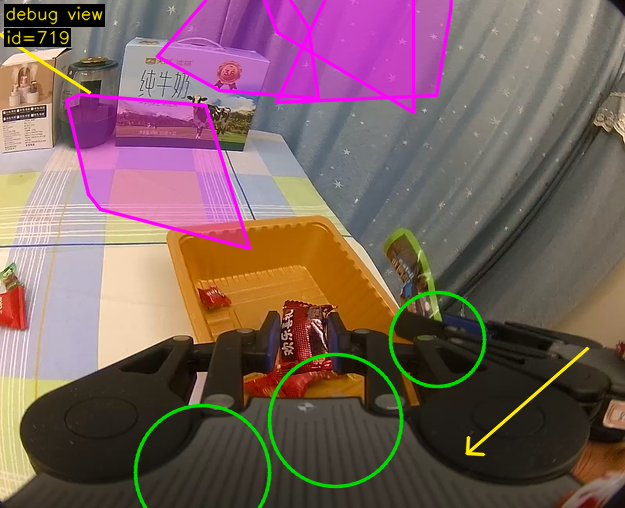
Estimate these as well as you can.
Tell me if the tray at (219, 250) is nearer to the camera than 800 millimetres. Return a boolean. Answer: true
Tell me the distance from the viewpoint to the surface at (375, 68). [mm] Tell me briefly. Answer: Its depth is about 661 millimetres.
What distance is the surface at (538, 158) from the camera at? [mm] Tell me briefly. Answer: About 828 millimetres from the camera.
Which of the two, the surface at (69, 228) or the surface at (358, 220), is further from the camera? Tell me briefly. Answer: The surface at (358, 220) is deeper.
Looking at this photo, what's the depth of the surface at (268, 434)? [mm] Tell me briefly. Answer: 50 millimetres.
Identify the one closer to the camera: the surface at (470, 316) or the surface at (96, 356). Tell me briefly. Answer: It looks like the surface at (96, 356) is nearer.
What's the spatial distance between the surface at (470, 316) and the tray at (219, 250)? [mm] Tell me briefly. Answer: Looks like 1138 millimetres.
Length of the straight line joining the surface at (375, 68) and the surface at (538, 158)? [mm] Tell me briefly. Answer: I get 754 millimetres.
